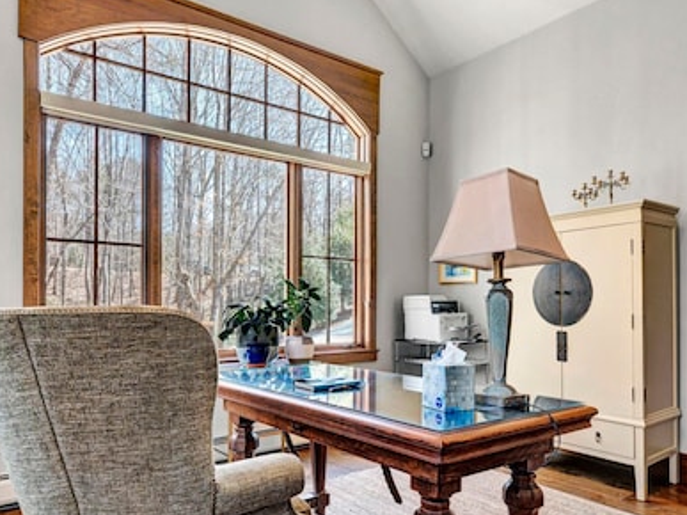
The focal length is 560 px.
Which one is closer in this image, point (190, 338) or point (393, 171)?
point (190, 338)

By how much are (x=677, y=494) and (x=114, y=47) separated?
4316mm

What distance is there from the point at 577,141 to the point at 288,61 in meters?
2.19

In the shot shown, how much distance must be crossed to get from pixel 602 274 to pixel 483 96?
6.66ft

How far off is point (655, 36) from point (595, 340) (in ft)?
6.53

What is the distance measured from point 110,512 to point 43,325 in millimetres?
433

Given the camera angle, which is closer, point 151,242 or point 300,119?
point 151,242

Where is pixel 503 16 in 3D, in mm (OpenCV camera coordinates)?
(1223, -1818, 4366)

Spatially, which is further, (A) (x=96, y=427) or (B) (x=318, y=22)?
(B) (x=318, y=22)

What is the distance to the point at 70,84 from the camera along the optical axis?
342 cm

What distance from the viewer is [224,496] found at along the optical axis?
129cm

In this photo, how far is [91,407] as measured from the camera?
3.81ft

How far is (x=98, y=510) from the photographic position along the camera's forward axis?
1202mm

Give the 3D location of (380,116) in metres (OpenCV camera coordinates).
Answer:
(0.32, -1.19, 4.85)

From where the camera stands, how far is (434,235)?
506 centimetres

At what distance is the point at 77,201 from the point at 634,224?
3268 millimetres

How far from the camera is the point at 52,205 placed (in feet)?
10.9

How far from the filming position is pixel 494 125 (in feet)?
15.1

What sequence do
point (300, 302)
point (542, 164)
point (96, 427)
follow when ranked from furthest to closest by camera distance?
point (542, 164), point (300, 302), point (96, 427)

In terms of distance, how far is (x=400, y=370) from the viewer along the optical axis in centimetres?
470

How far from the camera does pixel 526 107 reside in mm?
4373

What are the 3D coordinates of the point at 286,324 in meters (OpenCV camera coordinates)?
(-0.26, 0.31, 2.58)

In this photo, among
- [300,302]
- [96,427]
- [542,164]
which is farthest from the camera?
[542,164]
